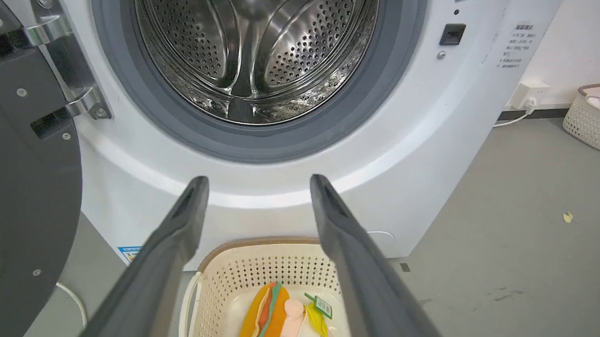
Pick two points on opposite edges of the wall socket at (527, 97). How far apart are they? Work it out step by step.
Real size ≈ 10.1 cm
Edge pixels: (521, 109), (536, 82)
Size in pixels = sqrt((536 - 521)^2 + (109 - 82)^2) = 31 px
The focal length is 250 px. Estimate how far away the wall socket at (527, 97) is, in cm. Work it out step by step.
Distance = focal length * real size / size in pixels = 250 * 10.1 / 31 = 81.5 cm
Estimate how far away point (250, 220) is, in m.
0.438
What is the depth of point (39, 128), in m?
0.246
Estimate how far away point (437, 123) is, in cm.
32.2
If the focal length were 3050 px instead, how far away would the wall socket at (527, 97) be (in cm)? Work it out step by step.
Distance = focal length * real size / size in pixels = 3050 * 10.1 / 31 = 993.7 cm
